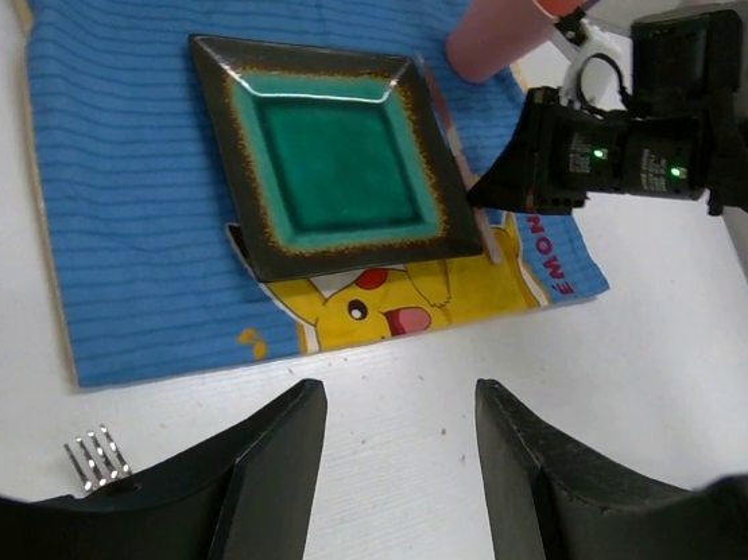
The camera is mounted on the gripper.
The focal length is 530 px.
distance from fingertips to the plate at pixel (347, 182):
32.1 cm
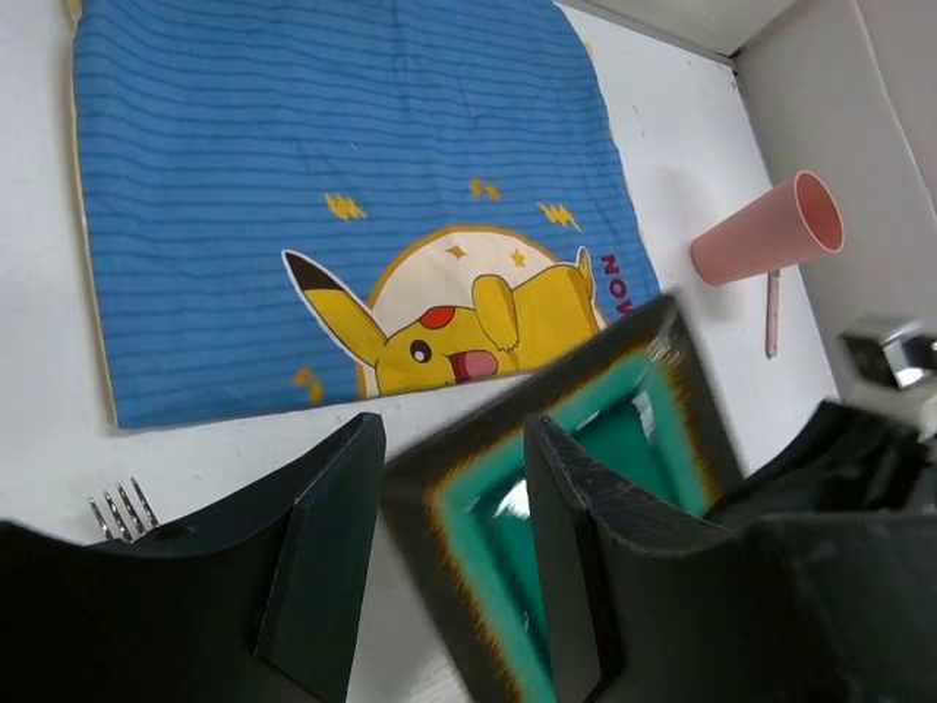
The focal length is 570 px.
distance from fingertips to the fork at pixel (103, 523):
23.4 cm
